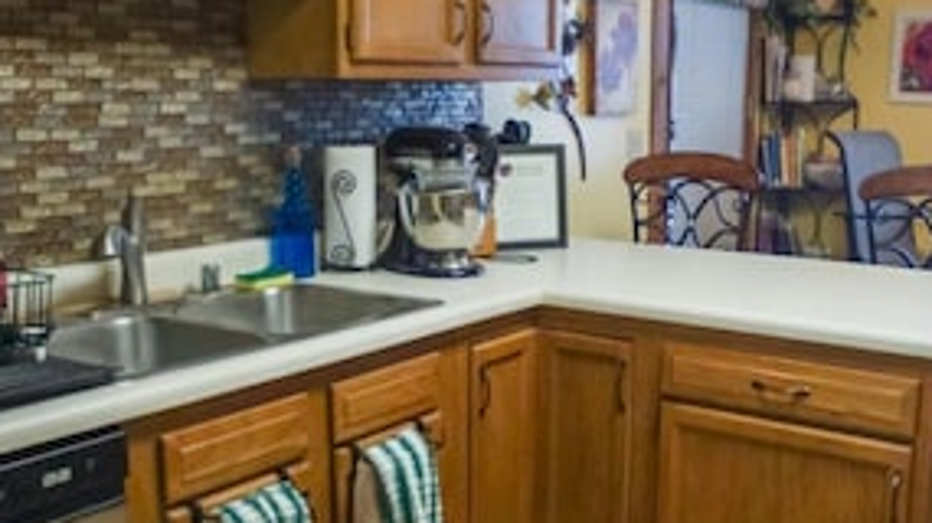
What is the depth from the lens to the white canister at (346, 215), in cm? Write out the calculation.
Edges: (348, 143), (350, 270)
Real size across the view ~ 30.3 cm
Apparent size = sqrt((350 - 348)**2 + (270 - 143)**2) = 127 px
Focal length ~ 1100 px
Distance = focal length * real size / apparent size = 1100 * 30.3 / 127 = 262.4 cm
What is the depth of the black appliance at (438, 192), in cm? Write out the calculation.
Edges: (438, 126), (438, 278)
Real size across the view ~ 35.6 cm
Apparent size = 278 - 126 = 152 px
Distance = focal length * real size / apparent size = 1100 * 35.6 / 152 = 257.6 cm
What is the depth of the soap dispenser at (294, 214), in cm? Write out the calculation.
Edges: (297, 151), (295, 277)
Real size across the view ~ 29.8 cm
Apparent size = sqrt((297 - 295)**2 + (277 - 151)**2) = 126 px
Distance = focal length * real size / apparent size = 1100 * 29.8 / 126 = 260.2 cm
